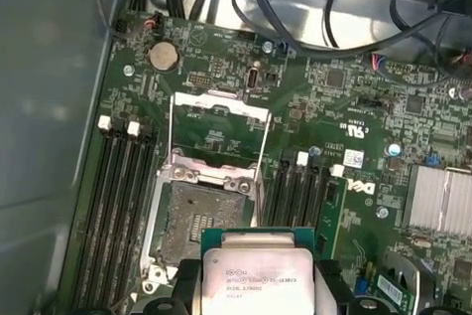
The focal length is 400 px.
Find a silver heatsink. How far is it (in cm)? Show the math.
Position in the image: (443, 197)
Opposite edges: (438, 230), (448, 171)
Apparent span = sqrt((448 - 438)^2 + (230 - 171)^2) = 60 px
Actual span ≈ 4.0 cm
Depth = focal length * actual span / apparent span = 400 * 4.0 / 60 = 26.7 cm
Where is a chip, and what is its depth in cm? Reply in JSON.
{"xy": [335, 78], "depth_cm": 27.9}
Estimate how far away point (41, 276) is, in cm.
25.7
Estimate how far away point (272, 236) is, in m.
0.158
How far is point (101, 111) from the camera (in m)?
0.282
